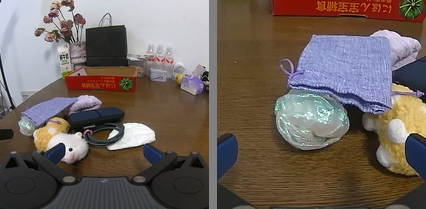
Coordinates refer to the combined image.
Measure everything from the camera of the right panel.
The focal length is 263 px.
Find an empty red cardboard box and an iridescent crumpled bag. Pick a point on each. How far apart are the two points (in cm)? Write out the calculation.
Empty red cardboard box: at (347, 5), depth ≈ 50.2 cm
Iridescent crumpled bag: at (310, 119), depth ≈ 21.0 cm
Difference in the image plane ≈ 17.9 cm
Depth difference = 50.2 - 21.0 = 29.2 cm
Distance = √(difference in the image plane² + depth difference²) = √(17.9² + 29.2²) = 34.2 cm
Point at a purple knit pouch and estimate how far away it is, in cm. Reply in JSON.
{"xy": [347, 68], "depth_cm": 25.6}
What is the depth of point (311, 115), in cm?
21.2
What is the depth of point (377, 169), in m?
0.227
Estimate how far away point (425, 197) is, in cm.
6.5
